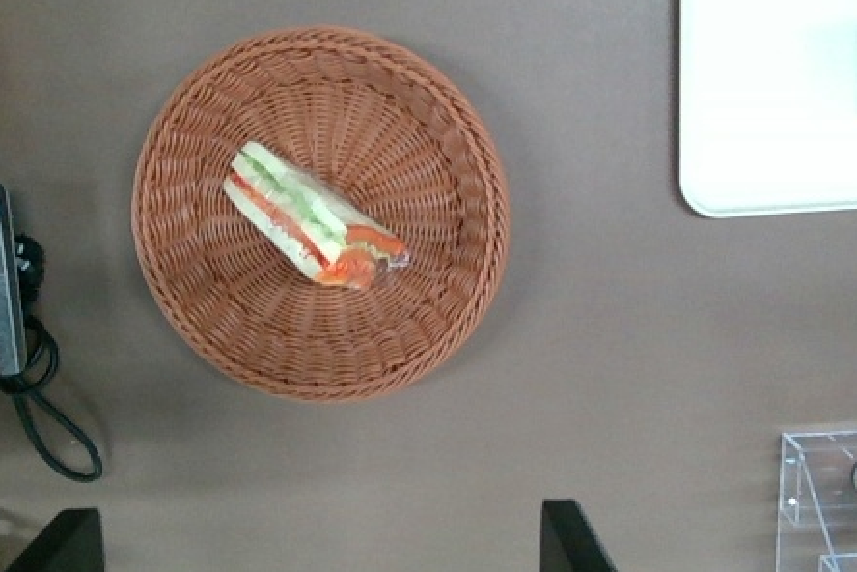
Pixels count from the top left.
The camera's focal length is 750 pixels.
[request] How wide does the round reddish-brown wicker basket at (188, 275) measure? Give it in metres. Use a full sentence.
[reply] The width across the round reddish-brown wicker basket at (188, 275) works out to 0.292 m.
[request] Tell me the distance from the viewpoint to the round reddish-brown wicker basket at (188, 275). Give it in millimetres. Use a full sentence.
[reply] From where the picture was taken, the round reddish-brown wicker basket at (188, 275) is about 613 mm away.
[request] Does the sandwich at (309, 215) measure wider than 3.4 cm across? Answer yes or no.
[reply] Yes.
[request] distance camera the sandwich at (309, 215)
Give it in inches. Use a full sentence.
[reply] From where the picture was taken, the sandwich at (309, 215) is about 20.6 in away.
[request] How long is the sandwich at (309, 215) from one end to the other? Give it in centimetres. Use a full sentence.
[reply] Lengthwise, the sandwich at (309, 215) comes in at around 14.4 cm.
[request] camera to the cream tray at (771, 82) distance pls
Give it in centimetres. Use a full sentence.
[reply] Seen from the camera, the cream tray at (771, 82) lies at a depth of 59.6 cm.
